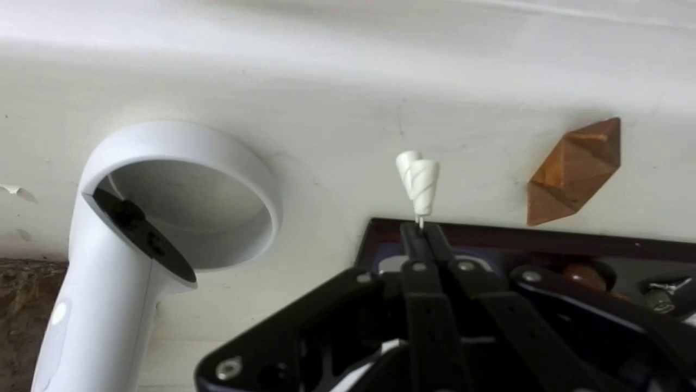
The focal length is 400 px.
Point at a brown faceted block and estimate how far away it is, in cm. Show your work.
Pixel: (576, 169)
Edge pixels: (551, 151), (596, 193)
Size in pixels = √((596 − 551)² + (193 − 151)²) = 62 px
Real size ≈ 3.0 cm
Distance from the camera = focal length × real size / size in pixels = 400 × 3.0 / 62 = 19.4 cm
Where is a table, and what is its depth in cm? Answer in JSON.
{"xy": [325, 163], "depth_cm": 20.5}
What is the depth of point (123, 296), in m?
0.155
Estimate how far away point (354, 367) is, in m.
0.116
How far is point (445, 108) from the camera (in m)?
0.185
